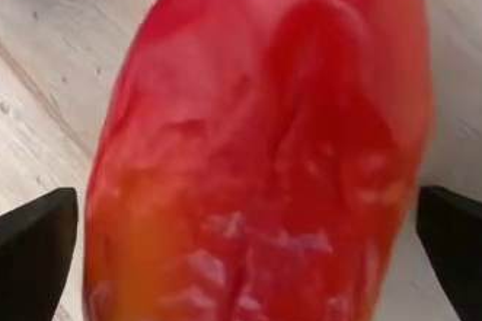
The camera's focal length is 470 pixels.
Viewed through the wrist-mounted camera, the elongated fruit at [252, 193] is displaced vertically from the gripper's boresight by 2.3 cm up.
